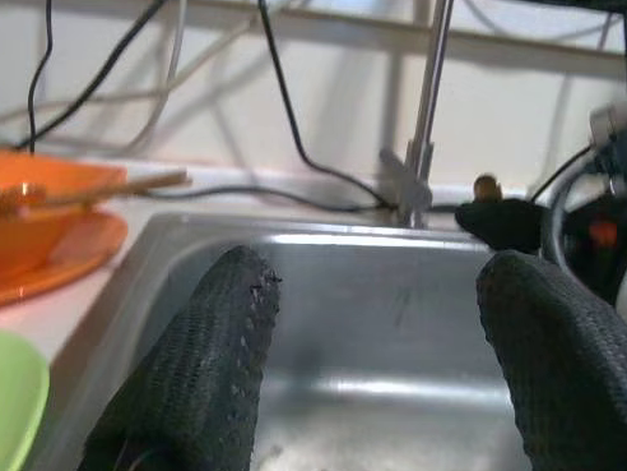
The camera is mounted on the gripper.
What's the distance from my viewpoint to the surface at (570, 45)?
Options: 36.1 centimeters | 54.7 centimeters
54.7 centimeters
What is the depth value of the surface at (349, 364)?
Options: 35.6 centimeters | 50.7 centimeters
50.7 centimeters
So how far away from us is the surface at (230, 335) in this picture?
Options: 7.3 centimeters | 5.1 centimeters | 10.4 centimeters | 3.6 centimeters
7.3 centimeters
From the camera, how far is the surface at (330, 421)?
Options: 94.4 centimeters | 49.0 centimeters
49.0 centimeters
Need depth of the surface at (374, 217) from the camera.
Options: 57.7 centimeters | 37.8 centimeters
57.7 centimeters
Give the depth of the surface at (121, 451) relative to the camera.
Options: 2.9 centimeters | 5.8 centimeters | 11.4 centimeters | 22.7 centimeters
5.8 centimeters
